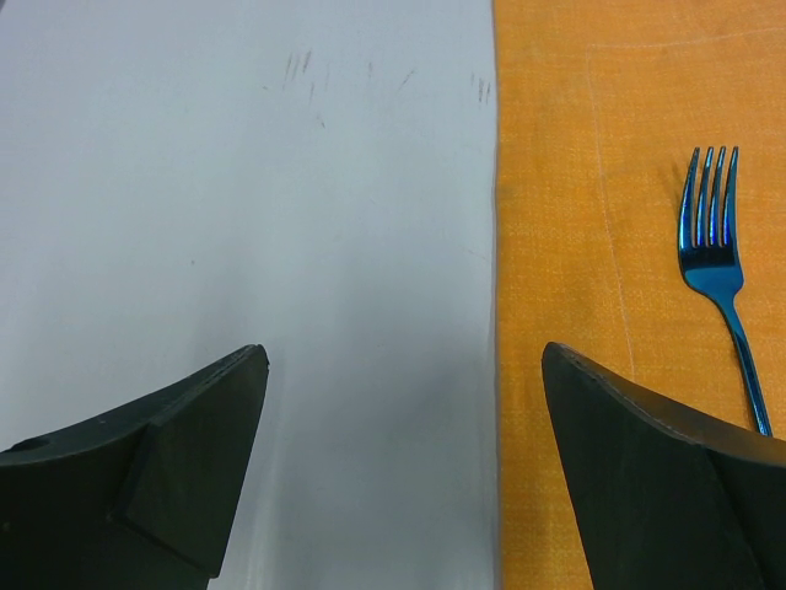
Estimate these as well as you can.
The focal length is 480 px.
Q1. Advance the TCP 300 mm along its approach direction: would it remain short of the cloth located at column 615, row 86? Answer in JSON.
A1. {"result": false}

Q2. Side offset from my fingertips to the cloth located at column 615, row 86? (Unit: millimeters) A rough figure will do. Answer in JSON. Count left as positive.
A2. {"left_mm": -102}

